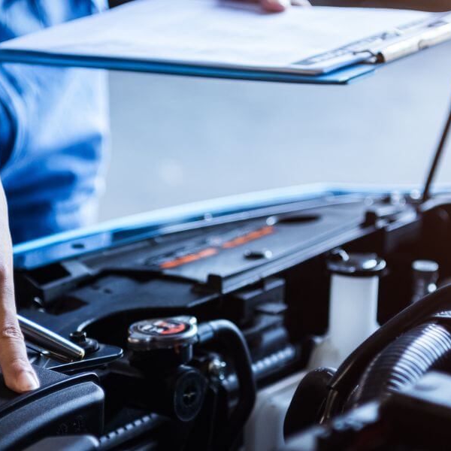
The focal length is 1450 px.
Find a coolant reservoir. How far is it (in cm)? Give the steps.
Location: (349, 307)
Endpoints: (331, 366), (364, 253)
Size in the image = sqrt((364 - 331)**2 + (366 - 253)**2) = 118 px
True size ~ 10.6 cm
Distance = focal length * true size / size in the image = 1450 * 10.6 / 118 = 130.3 cm
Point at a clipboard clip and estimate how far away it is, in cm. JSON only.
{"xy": [416, 40], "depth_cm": 128.0}
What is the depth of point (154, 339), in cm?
112.1
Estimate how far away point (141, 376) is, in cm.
113.4
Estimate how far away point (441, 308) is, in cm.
105.2
